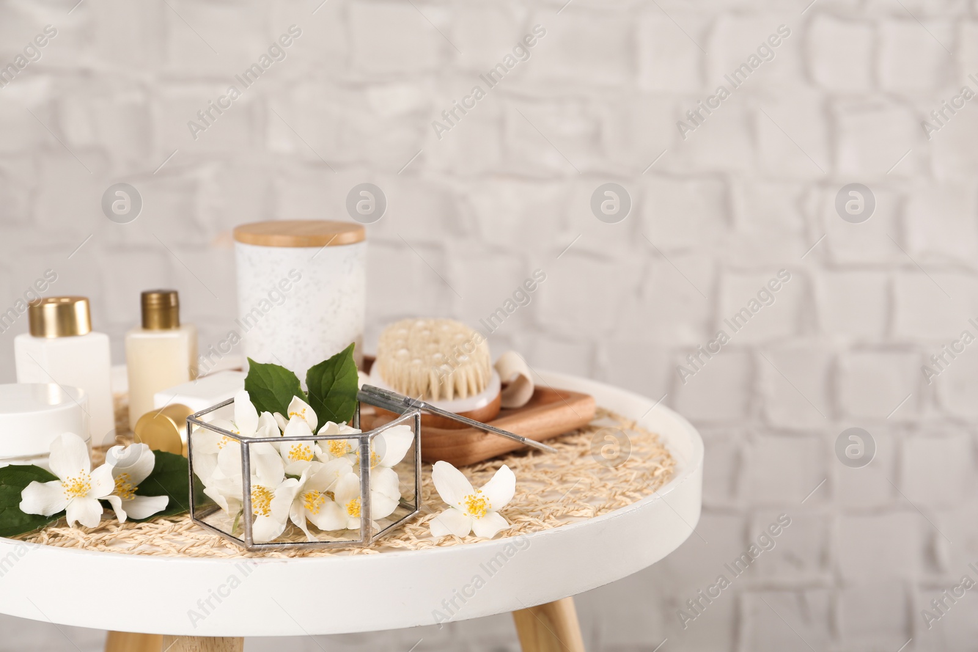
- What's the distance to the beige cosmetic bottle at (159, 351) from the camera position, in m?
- About 0.77 m.
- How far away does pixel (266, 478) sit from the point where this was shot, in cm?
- 59 cm from the camera.
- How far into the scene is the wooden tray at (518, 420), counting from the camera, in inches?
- Roughly 29 in.
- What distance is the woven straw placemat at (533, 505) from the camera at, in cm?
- 65 cm from the camera.
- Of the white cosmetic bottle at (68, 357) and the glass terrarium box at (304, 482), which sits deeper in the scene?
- The white cosmetic bottle, I'd say.
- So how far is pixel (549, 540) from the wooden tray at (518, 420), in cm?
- Approximately 15 cm.
